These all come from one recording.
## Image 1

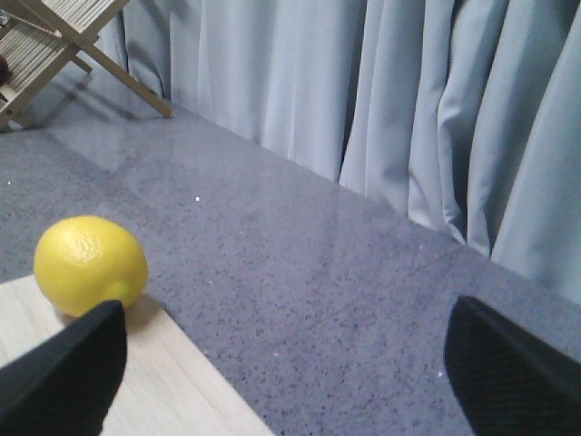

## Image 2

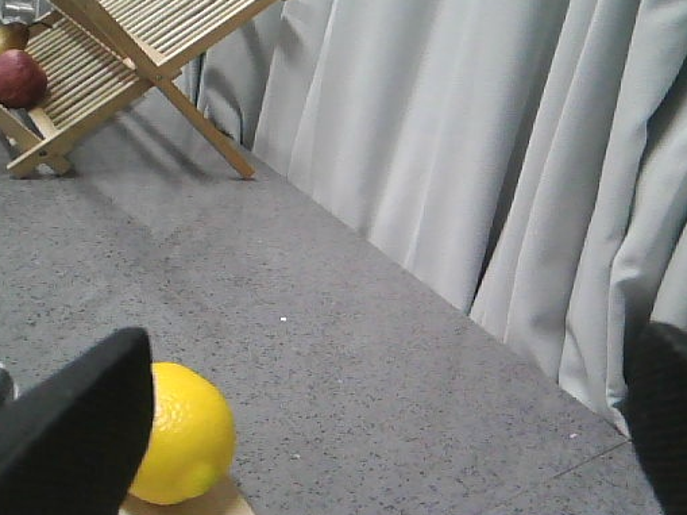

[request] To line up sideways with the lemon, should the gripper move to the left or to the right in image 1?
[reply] left
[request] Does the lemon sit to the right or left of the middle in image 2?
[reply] left
